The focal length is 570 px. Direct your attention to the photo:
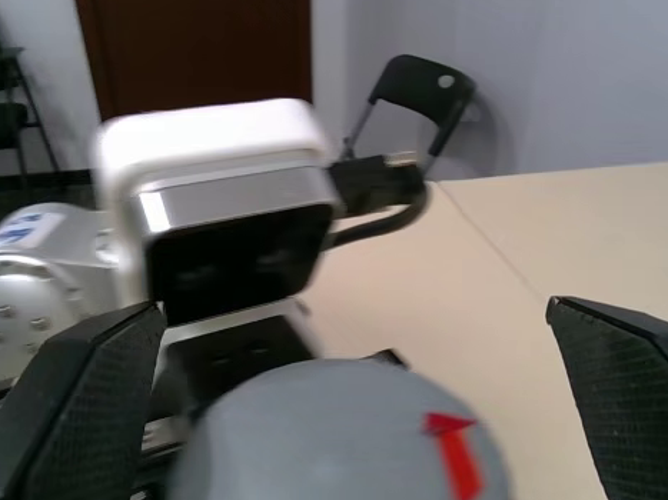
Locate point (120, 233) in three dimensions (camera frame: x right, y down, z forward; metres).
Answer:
(-0.044, -0.004, 0.115)

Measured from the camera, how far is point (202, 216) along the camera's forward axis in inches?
4.08

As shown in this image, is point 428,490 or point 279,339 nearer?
point 428,490

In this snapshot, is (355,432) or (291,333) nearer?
(355,432)

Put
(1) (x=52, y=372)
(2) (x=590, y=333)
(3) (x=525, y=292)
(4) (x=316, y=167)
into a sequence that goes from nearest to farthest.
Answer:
(1) (x=52, y=372), (2) (x=590, y=333), (4) (x=316, y=167), (3) (x=525, y=292)

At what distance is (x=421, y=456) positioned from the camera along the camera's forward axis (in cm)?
7.6

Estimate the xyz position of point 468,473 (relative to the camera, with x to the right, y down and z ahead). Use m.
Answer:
(0.018, 0.030, 0.076)

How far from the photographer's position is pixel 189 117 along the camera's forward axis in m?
0.111

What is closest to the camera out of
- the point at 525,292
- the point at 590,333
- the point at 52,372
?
the point at 52,372

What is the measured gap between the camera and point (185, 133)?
4.28 inches

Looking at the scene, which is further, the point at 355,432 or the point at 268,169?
the point at 268,169

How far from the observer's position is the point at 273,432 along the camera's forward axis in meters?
0.079

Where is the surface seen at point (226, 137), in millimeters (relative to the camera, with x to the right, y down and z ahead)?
(-21, -22, 111)

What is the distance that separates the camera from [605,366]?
8.5 cm

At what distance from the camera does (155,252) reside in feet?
0.339

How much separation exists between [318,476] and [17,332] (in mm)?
165

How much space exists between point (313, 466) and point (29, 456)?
0.115 feet

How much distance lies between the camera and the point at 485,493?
2.94 inches

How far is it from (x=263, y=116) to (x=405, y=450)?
0.073 metres

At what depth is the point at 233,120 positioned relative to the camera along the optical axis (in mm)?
114

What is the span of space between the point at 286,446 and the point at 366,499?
1.3 cm

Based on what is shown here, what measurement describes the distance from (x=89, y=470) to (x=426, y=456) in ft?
0.144
